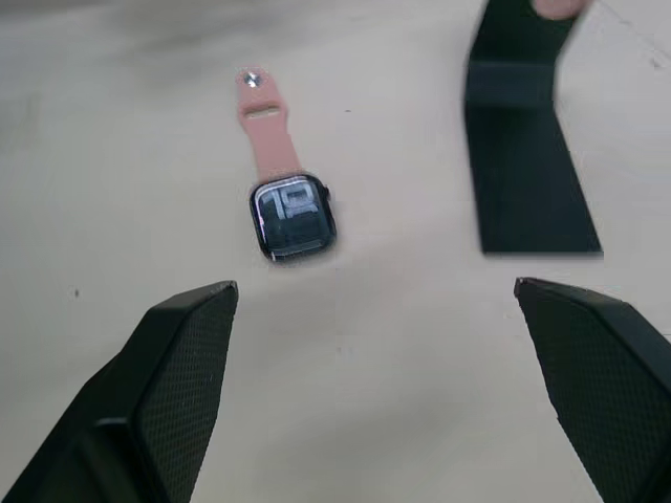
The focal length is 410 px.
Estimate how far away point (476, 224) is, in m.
0.19
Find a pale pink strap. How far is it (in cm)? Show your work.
Pixel: (262, 107)
Edges: (243, 128), (286, 117)
Apparent size = √((286 - 243)² + (128 - 117)²) = 44 px
Physical size ≈ 2.4 cm
Depth = focal length × physical size / apparent size = 410 × 2.4 / 44 = 22.4 cm
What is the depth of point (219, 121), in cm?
22.5
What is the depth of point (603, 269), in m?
0.18
